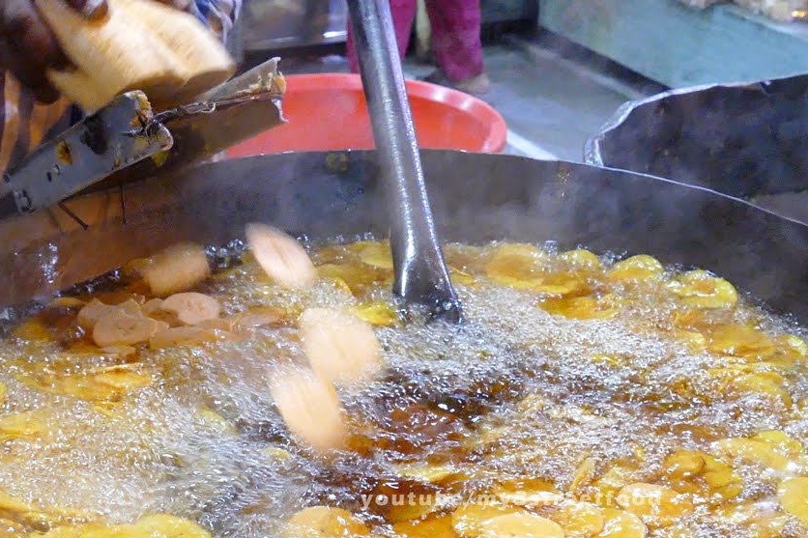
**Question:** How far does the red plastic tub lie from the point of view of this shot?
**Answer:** around 5.3 ft

